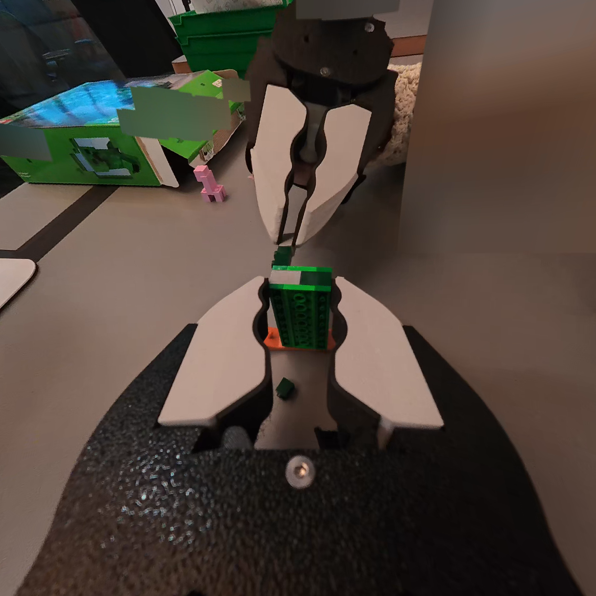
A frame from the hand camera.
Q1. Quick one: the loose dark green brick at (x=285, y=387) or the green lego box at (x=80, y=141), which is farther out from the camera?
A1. The green lego box.

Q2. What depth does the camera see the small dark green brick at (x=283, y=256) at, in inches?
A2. 5.5 in.

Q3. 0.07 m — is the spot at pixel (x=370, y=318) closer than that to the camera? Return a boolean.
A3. False

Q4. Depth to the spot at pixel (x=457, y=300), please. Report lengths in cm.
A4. 19.2 cm.

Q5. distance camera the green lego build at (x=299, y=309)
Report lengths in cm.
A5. 13.8 cm.

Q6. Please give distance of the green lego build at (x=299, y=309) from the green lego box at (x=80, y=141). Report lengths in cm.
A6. 39.1 cm.

